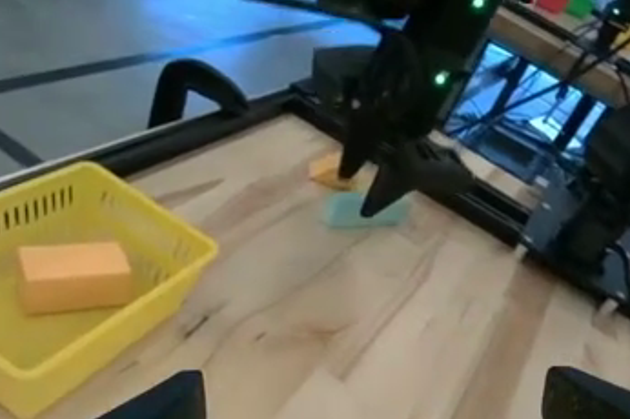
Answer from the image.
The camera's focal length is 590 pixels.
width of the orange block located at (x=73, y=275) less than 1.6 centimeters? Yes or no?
no
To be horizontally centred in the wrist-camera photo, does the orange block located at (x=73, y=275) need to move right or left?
right
